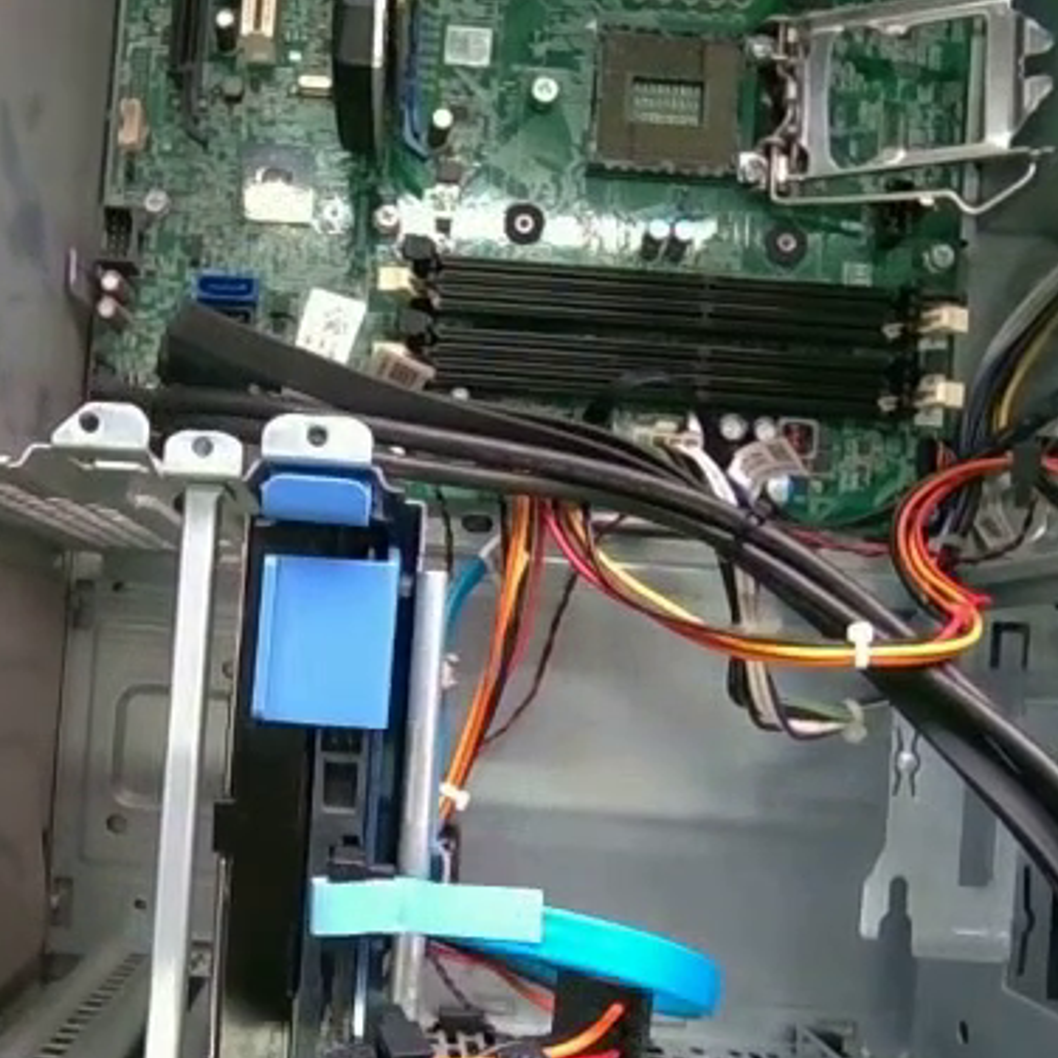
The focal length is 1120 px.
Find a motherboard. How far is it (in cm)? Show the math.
Location: (462, 175)
Edge pixels: (106, 232), (958, 246)
Size in pixels = √((958 − 106)² + (246 − 232)²) = 852 px
True size ≈ 24.3 cm
Depth = focal length × true size / size in pixels = 1120 × 24.3 / 852 = 31.9 cm
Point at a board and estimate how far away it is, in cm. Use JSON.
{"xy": [488, 35], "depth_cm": 32.0}
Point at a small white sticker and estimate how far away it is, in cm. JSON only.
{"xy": [330, 322], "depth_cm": 24.8}
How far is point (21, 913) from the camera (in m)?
0.29
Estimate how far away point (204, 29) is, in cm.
31.8
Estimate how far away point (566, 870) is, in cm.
33.3
